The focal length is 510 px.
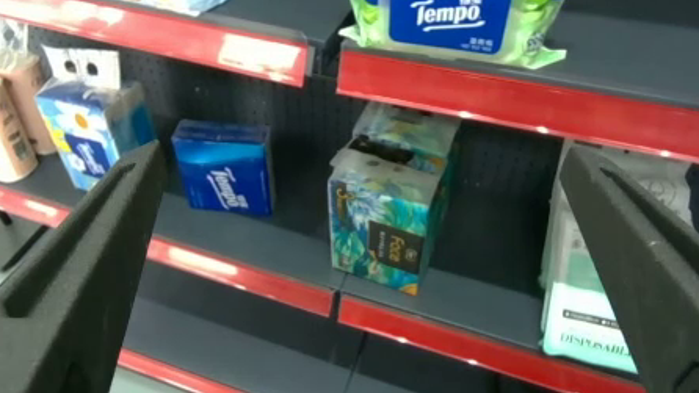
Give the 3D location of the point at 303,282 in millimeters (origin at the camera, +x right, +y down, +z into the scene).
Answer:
(-70, 127, 757)

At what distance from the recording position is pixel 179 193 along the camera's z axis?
0.902 meters

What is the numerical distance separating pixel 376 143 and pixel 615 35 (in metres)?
0.299

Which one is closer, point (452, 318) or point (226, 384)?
point (452, 318)

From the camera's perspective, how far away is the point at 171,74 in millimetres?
979

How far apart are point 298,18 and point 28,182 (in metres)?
0.748

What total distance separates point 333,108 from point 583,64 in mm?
515

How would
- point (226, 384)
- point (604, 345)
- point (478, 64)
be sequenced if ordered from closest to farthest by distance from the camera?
point (478, 64)
point (604, 345)
point (226, 384)

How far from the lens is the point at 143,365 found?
1.100 m

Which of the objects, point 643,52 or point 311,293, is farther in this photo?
point 311,293

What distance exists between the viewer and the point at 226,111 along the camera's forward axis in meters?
0.991

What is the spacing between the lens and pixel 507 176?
2.863 ft

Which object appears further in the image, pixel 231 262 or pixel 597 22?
pixel 231 262

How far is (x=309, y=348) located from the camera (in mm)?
1096

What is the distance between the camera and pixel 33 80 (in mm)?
896

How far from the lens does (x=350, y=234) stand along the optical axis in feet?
2.297

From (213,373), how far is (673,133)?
37.13 inches

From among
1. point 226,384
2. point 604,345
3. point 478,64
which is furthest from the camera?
point 226,384

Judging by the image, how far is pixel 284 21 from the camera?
48.5 centimetres

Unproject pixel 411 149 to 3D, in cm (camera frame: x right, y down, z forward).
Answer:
(7.9, -6.2, 67.2)

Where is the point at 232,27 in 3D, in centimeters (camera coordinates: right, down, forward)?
(-11.3, -16.2, 48.2)

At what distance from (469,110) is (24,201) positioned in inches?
34.14

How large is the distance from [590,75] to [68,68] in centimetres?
76.8
